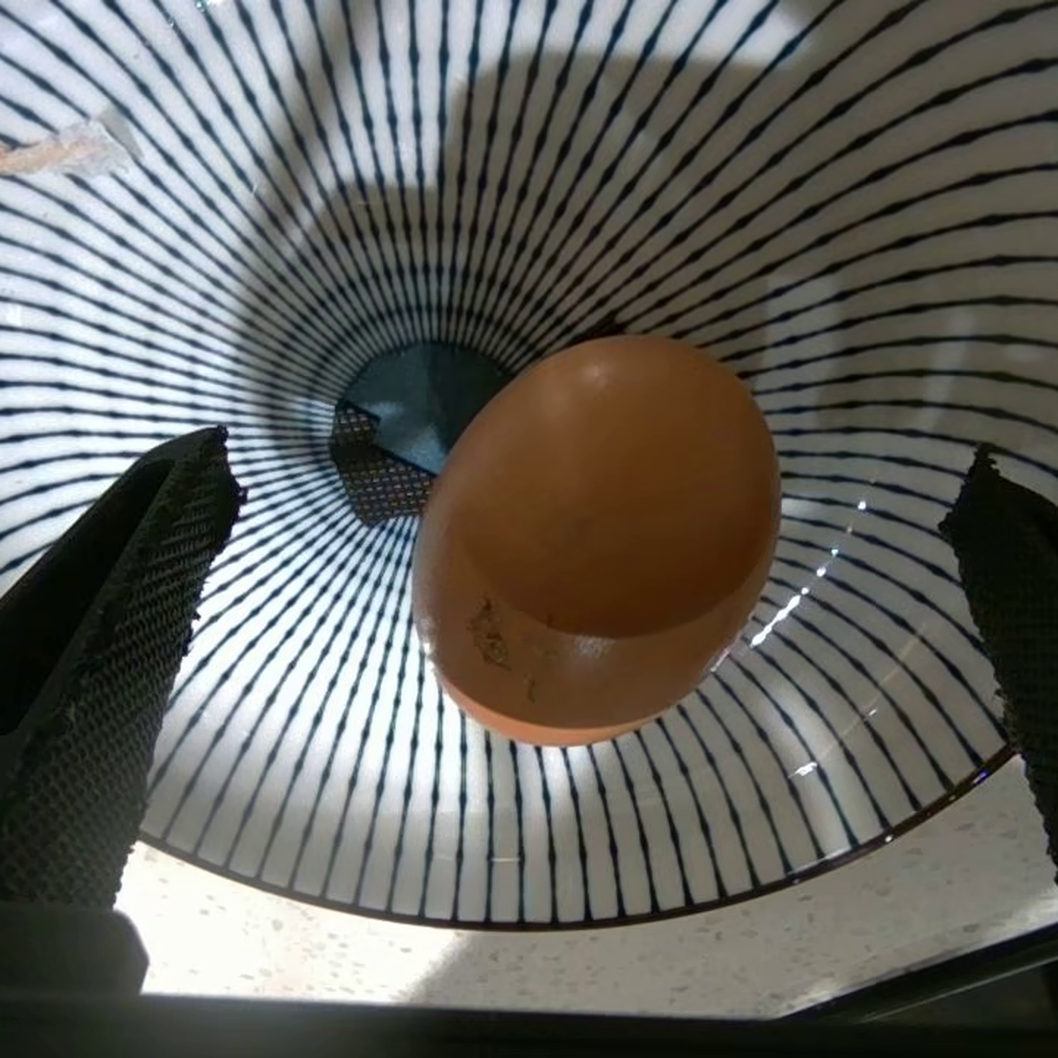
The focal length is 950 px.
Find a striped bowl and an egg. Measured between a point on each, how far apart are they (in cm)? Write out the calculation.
Striped bowl: pixel (0, 293), depth ~ 13.3 cm
Egg: pixel (595, 537), depth ~ 10.3 cm
Difference across the image ~ 8.8 cm
Depth difference = 13.3 - 10.3 = 3.0 cm
Straight-line distance = sqrt(difference across the image**2 + depth difference**2) = sqrt(8.8**2 + 3.0**2) = 9.3 cm
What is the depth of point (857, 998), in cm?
22.0
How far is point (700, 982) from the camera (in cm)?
22.8
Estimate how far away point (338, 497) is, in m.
0.152
